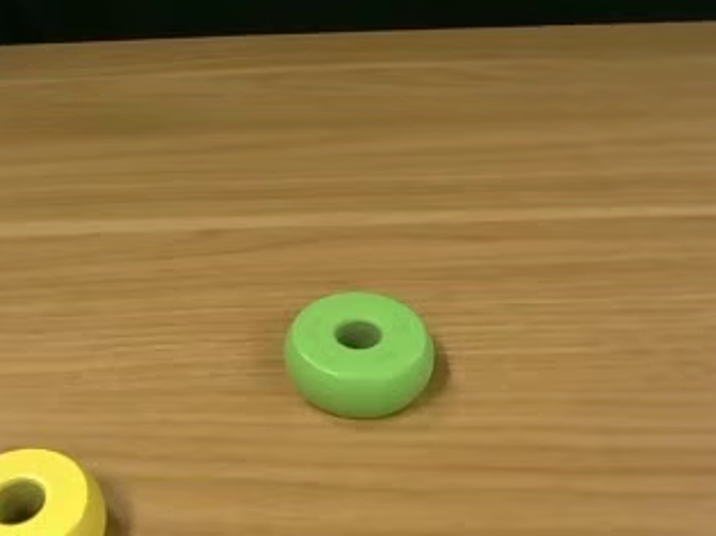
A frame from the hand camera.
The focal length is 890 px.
camera to pixel (283, 377) distance pls
No need to be exact. 0.33 m.
What is the distance between the camera and pixel (639, 160)? No need to be exact. 0.47 m.
What distance is there between pixel (224, 370) and pixel (283, 377)? No need to be exact. 0.02 m.
Taking 0.73 m as the threshold, is pixel (448, 222) beyond it from the camera? No.
distance from pixel (361, 224) to pixel (692, 256)? No need to be exact. 0.14 m.
What's the range from the camera to pixel (692, 256)? No need to be exact. 0.40 m.
Find the depth of pixel (224, 370). No need to be exact. 0.33 m.
Depth estimate for pixel (479, 363), please. No need to be exact. 0.34 m.
